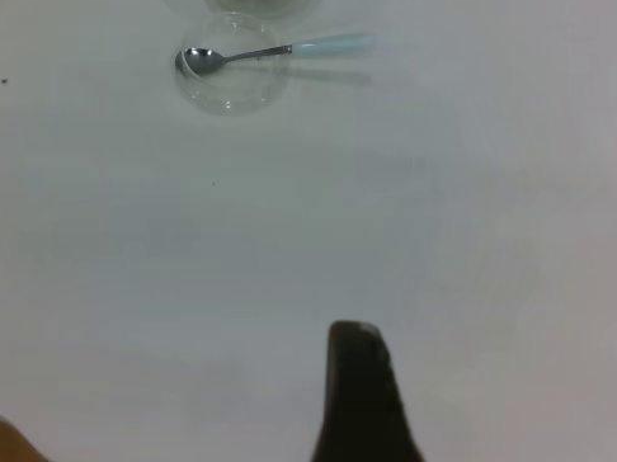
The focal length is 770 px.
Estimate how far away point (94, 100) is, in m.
0.583
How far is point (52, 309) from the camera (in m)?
0.498
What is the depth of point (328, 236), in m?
0.516
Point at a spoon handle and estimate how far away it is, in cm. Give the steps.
Position in the image: (340, 43)
Edges: (292, 51), (374, 40)
Size in pixels = √((374 - 292)² + (51 - 40)²) = 83 px
True size ≈ 6.4 cm
Distance from the camera = focal length × true size / size in pixels = 770 × 6.4 / 83 = 59.4 cm
